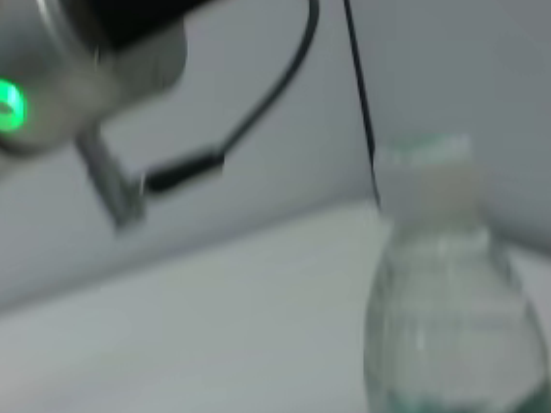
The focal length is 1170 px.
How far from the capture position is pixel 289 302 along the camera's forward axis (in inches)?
30.41

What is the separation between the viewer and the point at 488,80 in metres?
0.794

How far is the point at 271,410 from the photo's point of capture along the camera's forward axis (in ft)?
2.044

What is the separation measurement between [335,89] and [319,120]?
0.028m

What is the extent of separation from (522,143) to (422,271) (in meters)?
0.434

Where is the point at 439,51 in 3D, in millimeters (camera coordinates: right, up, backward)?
(117, 111, -838)

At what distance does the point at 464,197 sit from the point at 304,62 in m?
0.589

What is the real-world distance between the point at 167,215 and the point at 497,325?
56.7 centimetres

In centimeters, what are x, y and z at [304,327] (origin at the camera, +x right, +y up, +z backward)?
(1.8, -7.5, -72.6)

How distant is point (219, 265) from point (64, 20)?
0.553m

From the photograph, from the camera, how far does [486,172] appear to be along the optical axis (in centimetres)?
82.7

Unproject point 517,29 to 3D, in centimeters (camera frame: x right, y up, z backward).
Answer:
(15.3, 11.2, -74.8)

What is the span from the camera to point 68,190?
869 mm

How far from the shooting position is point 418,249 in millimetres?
366

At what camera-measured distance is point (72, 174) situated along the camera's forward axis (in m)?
0.868

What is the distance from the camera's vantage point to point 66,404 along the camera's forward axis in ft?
2.226

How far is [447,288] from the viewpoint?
36.5 cm

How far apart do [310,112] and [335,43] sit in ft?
0.195
